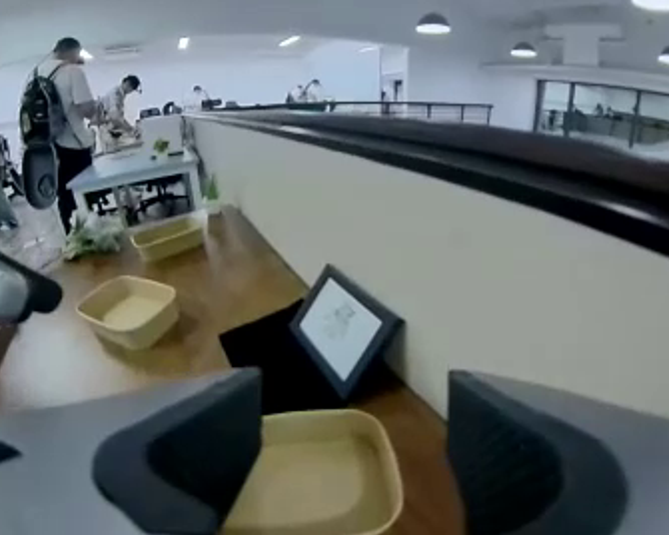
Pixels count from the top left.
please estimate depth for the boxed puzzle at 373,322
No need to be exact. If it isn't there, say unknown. unknown
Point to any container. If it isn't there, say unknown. 304,482
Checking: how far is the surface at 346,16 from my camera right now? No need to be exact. approximately 346 centimeters
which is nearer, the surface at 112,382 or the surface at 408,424 the surface at 408,424
